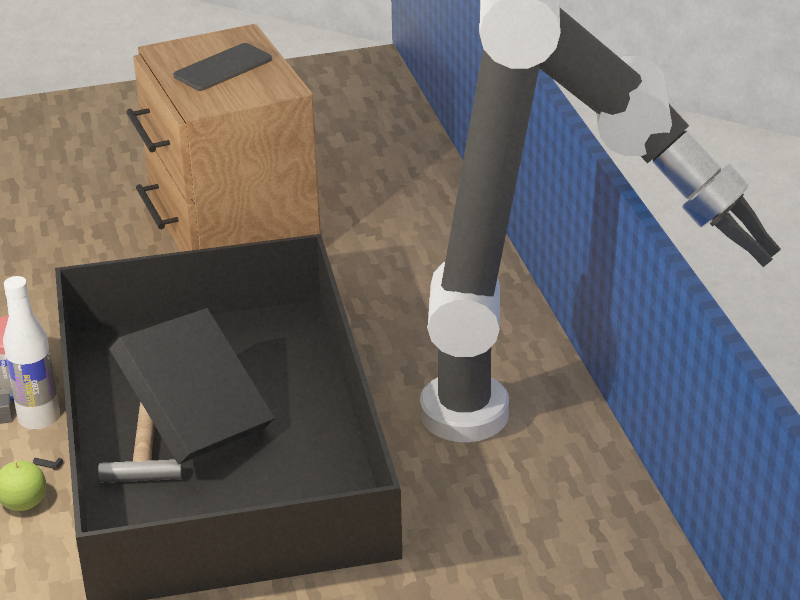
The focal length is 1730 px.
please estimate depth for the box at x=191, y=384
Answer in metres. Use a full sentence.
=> The distance from the camera to the box at x=191, y=384 is 2.36 metres.
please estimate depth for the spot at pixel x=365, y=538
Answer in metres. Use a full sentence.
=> The distance from the camera to the spot at pixel x=365, y=538 is 2.19 metres.
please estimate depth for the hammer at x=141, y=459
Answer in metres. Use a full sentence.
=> The distance from the camera to the hammer at x=141, y=459 is 2.35 metres.
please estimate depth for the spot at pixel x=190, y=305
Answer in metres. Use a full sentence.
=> The distance from the camera to the spot at pixel x=190, y=305 is 2.65 metres.
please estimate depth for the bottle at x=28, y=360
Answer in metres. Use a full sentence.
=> The distance from the camera to the bottle at x=28, y=360 is 2.38 metres.
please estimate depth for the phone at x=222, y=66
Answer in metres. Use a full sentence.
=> The distance from the camera to the phone at x=222, y=66 is 2.71 metres.
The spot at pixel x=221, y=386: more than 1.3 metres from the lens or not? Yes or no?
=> Yes.
